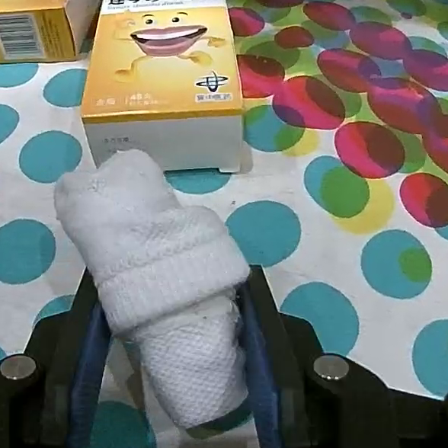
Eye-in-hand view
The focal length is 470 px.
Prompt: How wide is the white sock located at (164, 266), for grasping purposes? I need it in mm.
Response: Roughly 32 mm.

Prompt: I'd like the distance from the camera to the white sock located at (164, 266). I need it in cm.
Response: Roughly 10 cm.

